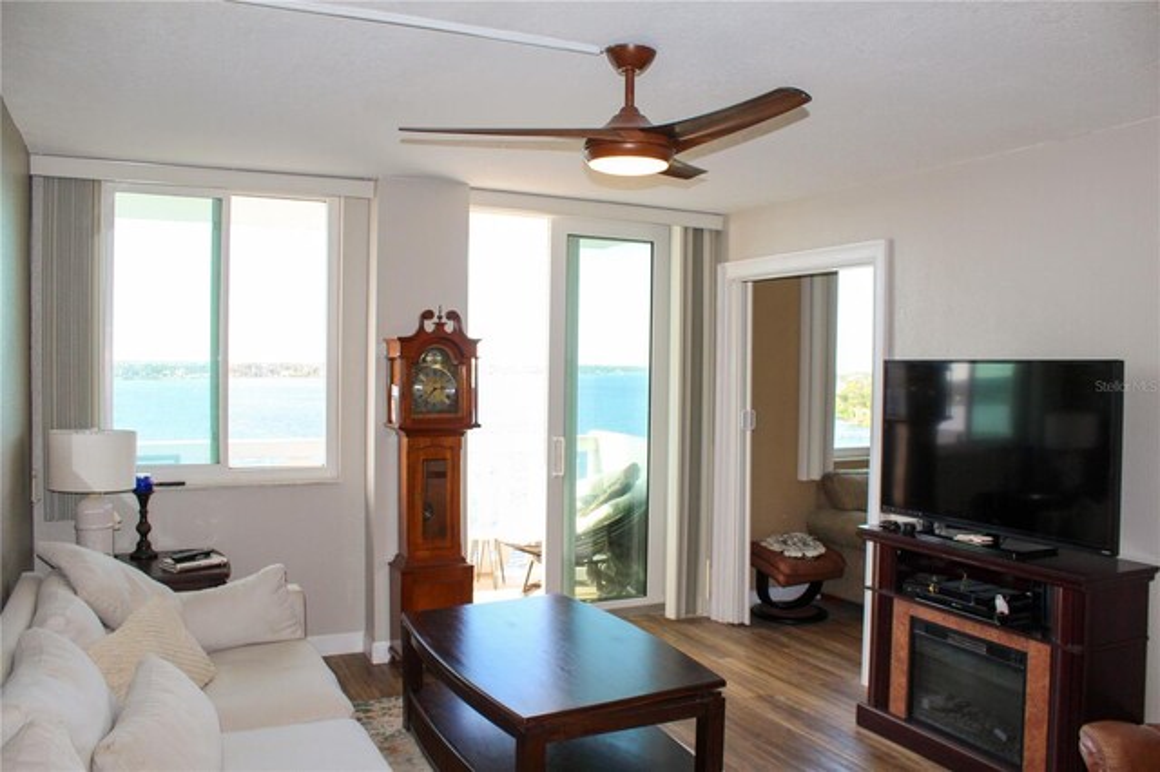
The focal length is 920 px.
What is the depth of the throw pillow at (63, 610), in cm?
271.1
